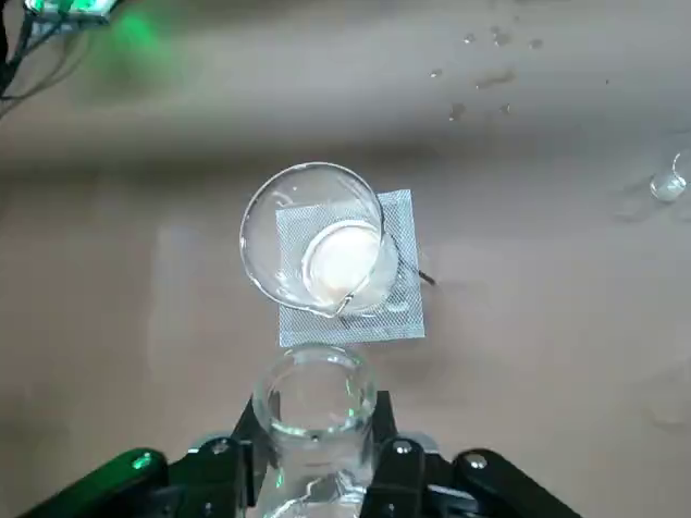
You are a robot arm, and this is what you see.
(1) At what distance from the camera does pixel column 562, row 16 appear? Use m. Answer in JSON.
Solution: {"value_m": 0.497}
(2) Checking: how far is pixel column 35, row 352 from my camera right now? Use m. Answer in JSON.
Solution: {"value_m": 0.584}
(3) I need the actual distance from pixel column 298, row 46 to pixel column 445, row 201, not the on-screen one. Use m. Answer in JSON.
Solution: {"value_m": 0.301}
(4) From the camera, how far is pixel column 298, row 46? Use m. Answer in JSON.
Solution: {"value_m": 0.576}
